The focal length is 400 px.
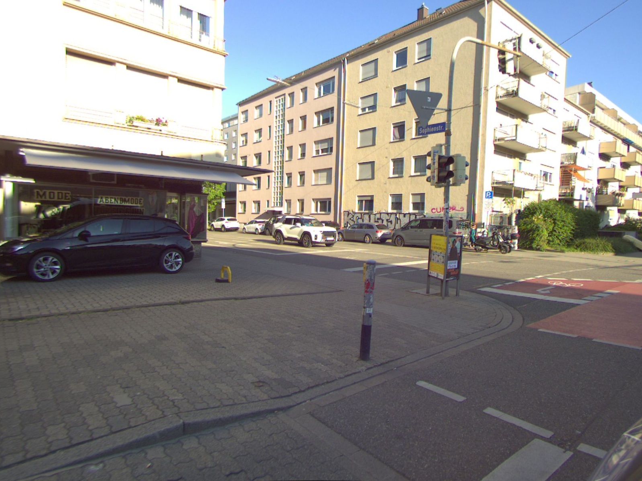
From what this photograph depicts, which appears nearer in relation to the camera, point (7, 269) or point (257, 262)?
point (7, 269)

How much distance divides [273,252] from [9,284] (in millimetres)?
10657

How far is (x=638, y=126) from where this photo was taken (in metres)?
50.8

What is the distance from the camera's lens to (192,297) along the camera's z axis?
6437 millimetres

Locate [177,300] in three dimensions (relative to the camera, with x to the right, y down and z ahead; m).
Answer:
(-2.27, 0.92, 6.28)

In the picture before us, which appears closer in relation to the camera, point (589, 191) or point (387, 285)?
point (387, 285)

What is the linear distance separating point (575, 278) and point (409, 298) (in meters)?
6.15

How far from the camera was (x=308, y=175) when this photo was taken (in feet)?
131

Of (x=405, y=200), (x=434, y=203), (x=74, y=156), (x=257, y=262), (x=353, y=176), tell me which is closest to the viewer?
(x=74, y=156)

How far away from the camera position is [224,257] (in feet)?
47.3

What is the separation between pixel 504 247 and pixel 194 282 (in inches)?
717

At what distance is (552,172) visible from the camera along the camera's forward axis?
33418mm

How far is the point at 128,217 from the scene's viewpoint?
9636 millimetres

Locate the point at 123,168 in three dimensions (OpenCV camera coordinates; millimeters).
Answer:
(-4650, -1643, 9302)

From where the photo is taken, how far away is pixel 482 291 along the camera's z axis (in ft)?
29.4

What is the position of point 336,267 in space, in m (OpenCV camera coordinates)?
(0.48, 0.82, 12.75)

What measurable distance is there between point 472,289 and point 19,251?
9.78 meters

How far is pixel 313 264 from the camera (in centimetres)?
1317

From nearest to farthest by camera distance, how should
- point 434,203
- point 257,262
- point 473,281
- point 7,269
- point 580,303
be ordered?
point 580,303, point 7,269, point 473,281, point 257,262, point 434,203

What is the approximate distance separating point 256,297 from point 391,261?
835cm

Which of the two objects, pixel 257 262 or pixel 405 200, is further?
pixel 405 200

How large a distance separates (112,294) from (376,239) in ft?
82.2

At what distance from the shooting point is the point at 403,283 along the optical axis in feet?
31.0
